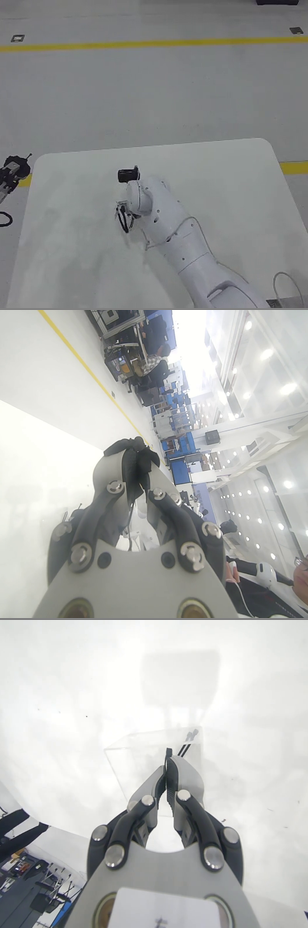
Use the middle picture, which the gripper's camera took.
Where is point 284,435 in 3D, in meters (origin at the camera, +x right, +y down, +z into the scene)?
(5.826, -1.379, 7.282)

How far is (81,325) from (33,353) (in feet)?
4.71

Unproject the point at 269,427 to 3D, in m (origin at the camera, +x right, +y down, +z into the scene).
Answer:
(5.345, -1.792, 7.417)

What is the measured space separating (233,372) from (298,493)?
22.669ft

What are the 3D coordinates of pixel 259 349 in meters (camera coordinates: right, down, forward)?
(4.662, -5.215, 6.811)

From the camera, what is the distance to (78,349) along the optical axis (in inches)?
72.88

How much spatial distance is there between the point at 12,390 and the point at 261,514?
39.353ft

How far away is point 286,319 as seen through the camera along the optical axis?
18.770 ft

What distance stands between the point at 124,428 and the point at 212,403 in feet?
21.15

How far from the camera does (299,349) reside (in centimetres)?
605.4

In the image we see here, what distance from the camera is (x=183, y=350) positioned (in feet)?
21.00

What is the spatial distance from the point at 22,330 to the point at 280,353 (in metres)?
9.17

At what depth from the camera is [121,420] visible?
9.362 ft

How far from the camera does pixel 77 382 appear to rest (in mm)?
1715

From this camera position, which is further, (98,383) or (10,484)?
(98,383)

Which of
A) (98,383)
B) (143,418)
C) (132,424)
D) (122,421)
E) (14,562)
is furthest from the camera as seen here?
(143,418)

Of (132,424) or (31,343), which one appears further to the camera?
(132,424)

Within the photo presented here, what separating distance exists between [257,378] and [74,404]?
8.99 meters

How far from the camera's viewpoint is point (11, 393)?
36.92 inches

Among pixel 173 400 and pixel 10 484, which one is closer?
pixel 10 484

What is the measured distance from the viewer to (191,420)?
21.198 feet

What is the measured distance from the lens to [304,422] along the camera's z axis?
6.75 m

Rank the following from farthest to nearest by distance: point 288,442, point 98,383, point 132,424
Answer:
1. point 288,442
2. point 132,424
3. point 98,383
